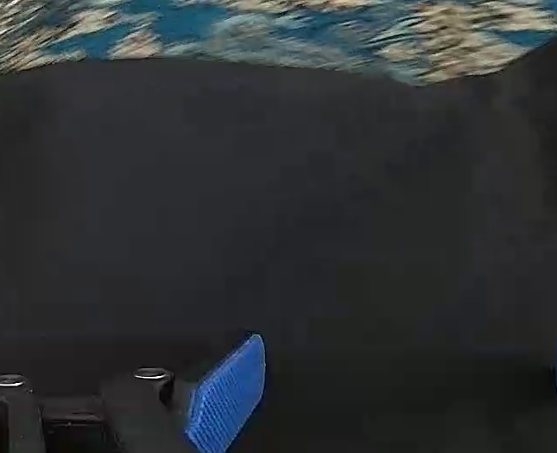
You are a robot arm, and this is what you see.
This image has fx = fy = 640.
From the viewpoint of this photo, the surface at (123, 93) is 20.4 centimetres away.
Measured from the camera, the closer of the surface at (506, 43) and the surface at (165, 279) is the surface at (165, 279).
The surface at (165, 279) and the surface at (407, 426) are 7.9 centimetres apart.
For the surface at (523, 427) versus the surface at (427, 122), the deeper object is the surface at (427, 122).
